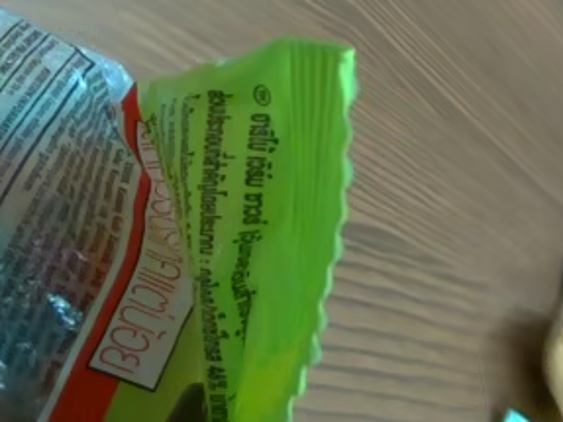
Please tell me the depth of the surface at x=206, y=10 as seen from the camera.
The depth at the surface at x=206, y=10 is 24.7 cm.
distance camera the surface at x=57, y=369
The range from the camera to the surface at x=57, y=369 is 11.3 cm.
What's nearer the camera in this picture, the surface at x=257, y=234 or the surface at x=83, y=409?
Comparing the surface at x=257, y=234 with the surface at x=83, y=409, the nearer to the camera is the surface at x=257, y=234.
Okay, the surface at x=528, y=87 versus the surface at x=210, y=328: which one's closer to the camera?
Between the surface at x=528, y=87 and the surface at x=210, y=328, the one closer to the camera is the surface at x=210, y=328.
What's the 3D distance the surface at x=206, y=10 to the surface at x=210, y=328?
The surface at x=210, y=328 lies at a distance from the surface at x=206, y=10 of about 19.4 cm.
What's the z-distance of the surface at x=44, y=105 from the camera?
From the look of it, the surface at x=44, y=105 is 12.0 cm from the camera.
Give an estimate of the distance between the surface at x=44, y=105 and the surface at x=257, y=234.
Taking depth into account, the surface at x=44, y=105 and the surface at x=257, y=234 are 6.5 cm apart.
